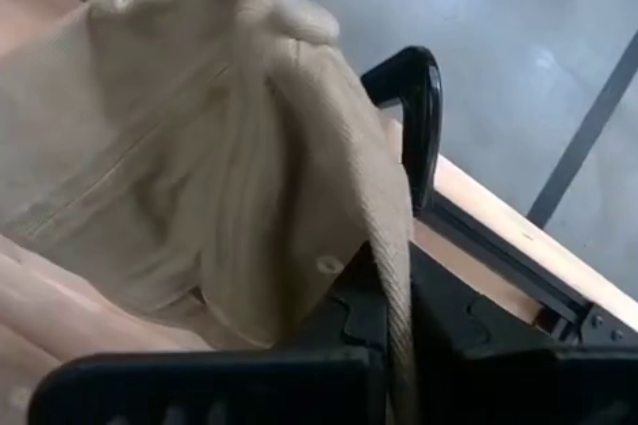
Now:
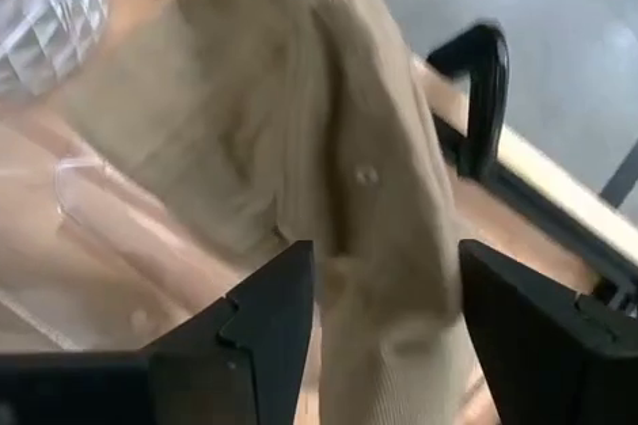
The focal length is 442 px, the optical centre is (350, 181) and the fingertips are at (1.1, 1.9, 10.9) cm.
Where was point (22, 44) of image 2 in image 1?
out of view
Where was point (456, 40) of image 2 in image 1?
[387, 61]
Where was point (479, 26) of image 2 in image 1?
[411, 49]
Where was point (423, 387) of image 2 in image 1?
out of view
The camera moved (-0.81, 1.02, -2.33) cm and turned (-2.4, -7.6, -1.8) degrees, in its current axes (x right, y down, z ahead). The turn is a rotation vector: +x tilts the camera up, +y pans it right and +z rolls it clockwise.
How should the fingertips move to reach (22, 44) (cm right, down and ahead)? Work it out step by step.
Match in image 1: out of view, so can't triangulate
Depth ≈ 20.6 cm
Right of the camera ≈ -15.5 cm
Down from the camera ≈ -6.5 cm
From the fingertips = (right, down, depth) - fingertips = (-15.5, -6.5, 20.6) - (1.1, 1.9, 10.9) = (-16.6, -8.4, 9.7) cm
Between the fingers? no
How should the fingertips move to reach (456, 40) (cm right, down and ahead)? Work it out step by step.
Match in image 1: (387, 61)
Lens distortion: small
Without the rotation = (387, 61) rotated by (2.4, 7.6, 1.8) degrees = (452, 40)
Parallax in x = 452 - 456 = -4 px, too small to triangulate
Depth ≈ 28.8 cm
Right of the camera = (x - centre x) * depth / focal length = (456 - 350) * 28.8 / 442 = 6.9 cm
Down from the camera = (y - centre y) * depth / focal length = (40 - 181) * 28.8 / 442 = -9.2 cm
From the fingertips = (right, down, depth) - fingertips = (6.9, -9.2, 28.8) - (1.1, 1.9, 10.9) = (5.8, -11.1, 17.9) cm
Between the fingers? no
